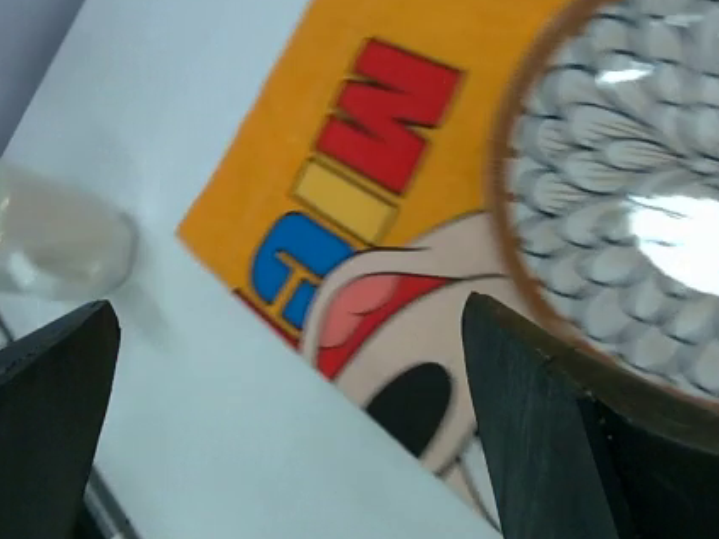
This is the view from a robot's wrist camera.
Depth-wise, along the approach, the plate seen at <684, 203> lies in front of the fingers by 4.1 inches.
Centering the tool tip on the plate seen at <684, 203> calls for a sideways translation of 6.4 inches to the right.
